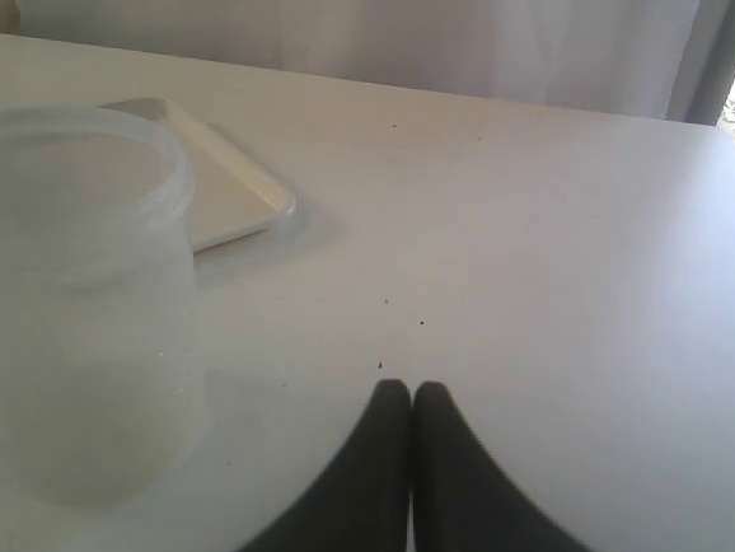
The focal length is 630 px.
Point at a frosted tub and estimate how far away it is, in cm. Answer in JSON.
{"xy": [90, 293], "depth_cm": 17.7}
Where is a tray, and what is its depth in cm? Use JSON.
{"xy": [235, 192], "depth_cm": 41.9}
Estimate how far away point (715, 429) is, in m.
0.29
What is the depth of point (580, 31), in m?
0.61
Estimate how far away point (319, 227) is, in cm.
39.9
